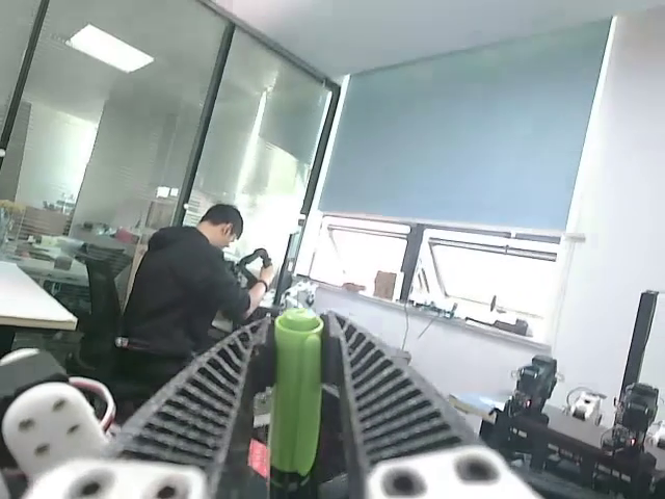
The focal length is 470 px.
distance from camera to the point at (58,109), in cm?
Roughly 274.3 centimeters from the viewpoint.
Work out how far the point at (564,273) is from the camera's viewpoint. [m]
The camera is 2.239 meters from the point at (564,273).
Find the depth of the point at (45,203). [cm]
Close to 271.9 centimeters.
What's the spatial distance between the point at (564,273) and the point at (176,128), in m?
Straight line: 2.448 meters.
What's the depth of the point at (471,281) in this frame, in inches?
The depth is 104.6 inches.
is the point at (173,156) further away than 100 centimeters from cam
yes
